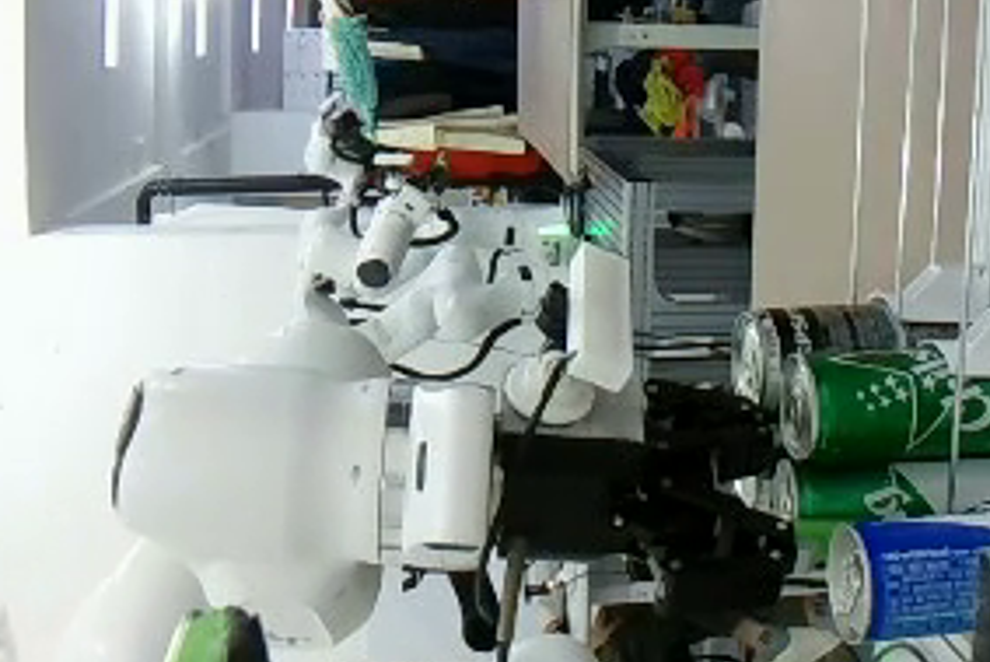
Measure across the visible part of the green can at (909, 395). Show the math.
Real span ≈ 5.0 cm
Opposite edges: (907, 352), (913, 457)
Span in the image = √((913 − 907)² + (457 − 352)²) = 105 px
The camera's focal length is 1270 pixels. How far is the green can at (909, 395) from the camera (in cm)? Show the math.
Depth = focal length × real span / span in the image = 1270 × 5.0 / 105 = 60.5 cm
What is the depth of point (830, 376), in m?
0.575
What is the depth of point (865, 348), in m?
0.606
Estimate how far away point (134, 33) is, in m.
4.842
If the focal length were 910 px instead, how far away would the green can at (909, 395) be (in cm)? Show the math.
Depth = focal length × real span / span in the image = 910 × 5.0 / 105 = 43.3 cm
